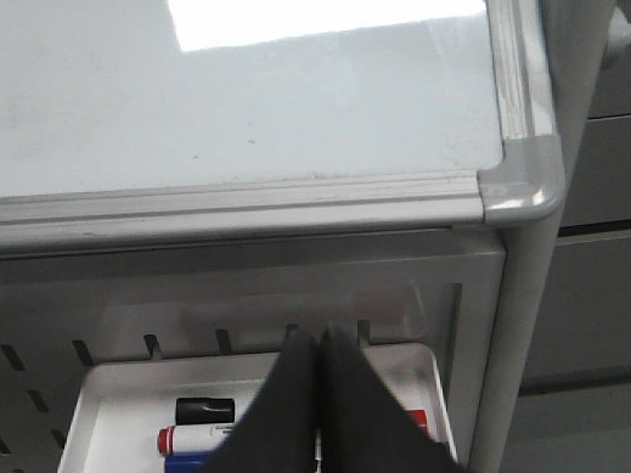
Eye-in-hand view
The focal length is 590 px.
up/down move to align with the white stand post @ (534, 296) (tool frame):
Down 7.2 cm.
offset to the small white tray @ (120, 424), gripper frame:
Left 11.0 cm, then down 15.9 cm, then forward 17.6 cm.
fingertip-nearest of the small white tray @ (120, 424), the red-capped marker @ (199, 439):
The red-capped marker.
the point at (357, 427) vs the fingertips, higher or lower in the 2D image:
Lower.
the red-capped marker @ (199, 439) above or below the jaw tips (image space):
Below.
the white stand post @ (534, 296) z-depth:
29.4 cm.
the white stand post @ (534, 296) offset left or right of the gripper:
Right 10.7 cm.
